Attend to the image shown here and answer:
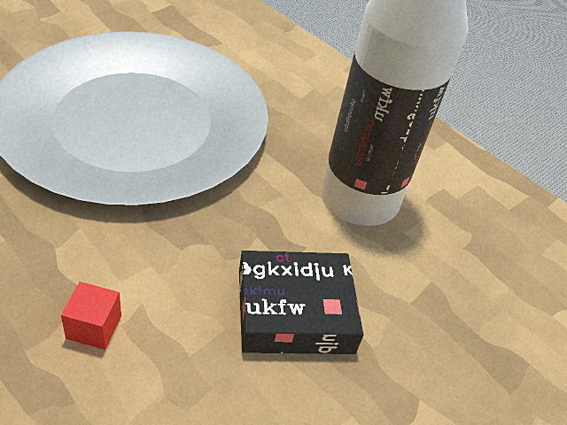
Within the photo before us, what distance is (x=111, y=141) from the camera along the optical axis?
0.610 meters

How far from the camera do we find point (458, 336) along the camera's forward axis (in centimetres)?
51.6

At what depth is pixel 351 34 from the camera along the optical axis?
2627mm

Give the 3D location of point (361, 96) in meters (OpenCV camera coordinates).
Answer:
(0.059, -0.090, 0.498)

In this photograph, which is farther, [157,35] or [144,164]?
[157,35]

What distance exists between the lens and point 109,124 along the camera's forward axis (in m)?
0.626

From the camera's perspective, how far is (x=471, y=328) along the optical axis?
0.523 meters

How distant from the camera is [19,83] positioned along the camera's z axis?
63.3 centimetres

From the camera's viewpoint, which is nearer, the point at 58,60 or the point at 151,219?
the point at 151,219

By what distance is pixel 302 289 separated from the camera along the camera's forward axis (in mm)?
490

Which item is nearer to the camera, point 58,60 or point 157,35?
point 58,60

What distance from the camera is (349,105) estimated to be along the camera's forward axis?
1.693ft

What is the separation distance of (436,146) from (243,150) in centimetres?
20.8

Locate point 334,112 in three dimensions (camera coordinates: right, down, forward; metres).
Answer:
(0.054, -0.107, 0.692)

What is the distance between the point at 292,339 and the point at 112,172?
236mm

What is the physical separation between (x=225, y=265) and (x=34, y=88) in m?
0.282

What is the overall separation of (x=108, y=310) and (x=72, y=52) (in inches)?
13.68
